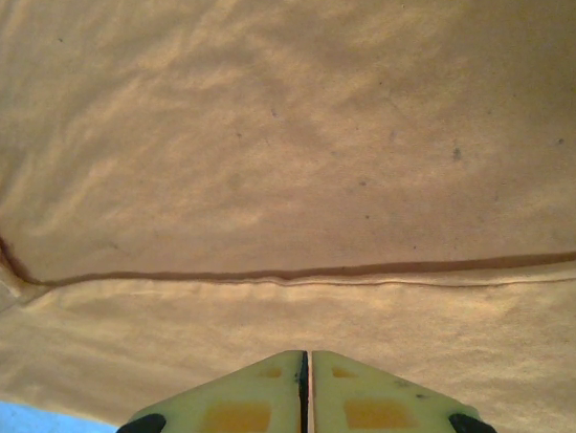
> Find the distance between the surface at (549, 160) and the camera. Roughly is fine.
Roughly 14 cm.
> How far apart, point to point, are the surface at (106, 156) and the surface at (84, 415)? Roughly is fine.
Roughly 21 cm.
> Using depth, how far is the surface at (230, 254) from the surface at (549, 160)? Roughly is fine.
Roughly 15 cm.
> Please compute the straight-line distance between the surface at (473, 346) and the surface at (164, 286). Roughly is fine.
Roughly 17 cm.
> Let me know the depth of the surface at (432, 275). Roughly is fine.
Roughly 17 cm.
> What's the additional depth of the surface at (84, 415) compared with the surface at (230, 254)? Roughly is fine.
Roughly 10 cm.
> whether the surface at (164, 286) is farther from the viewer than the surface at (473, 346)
Yes.
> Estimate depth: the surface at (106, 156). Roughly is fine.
Roughly 24 cm.
